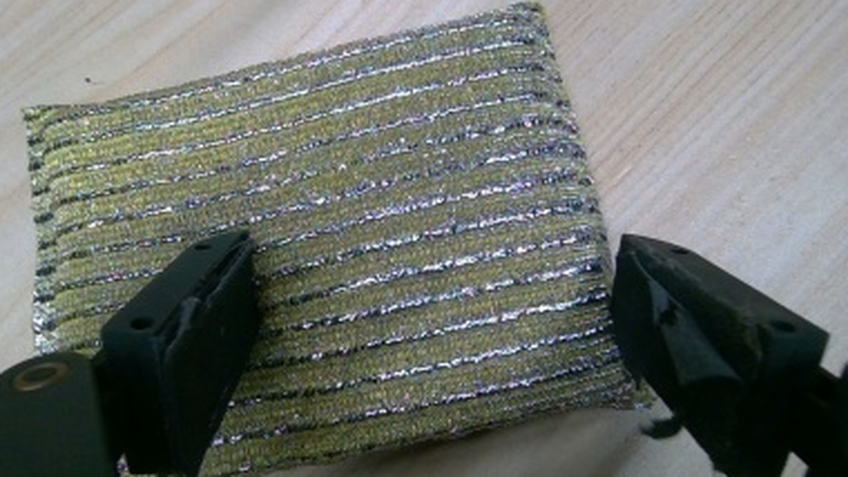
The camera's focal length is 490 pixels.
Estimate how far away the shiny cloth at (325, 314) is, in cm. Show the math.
Actual size ≈ 9.2 cm
Opposite edges: (276, 64), (353, 453)
Size in pixels = √((353 − 276)² + (453 − 64)²) = 397 px
Distance = focal length × actual size / size in pixels = 490 × 9.2 / 397 = 11.4 cm
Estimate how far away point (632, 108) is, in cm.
11.7
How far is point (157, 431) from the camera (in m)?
0.063
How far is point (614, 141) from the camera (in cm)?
11.6
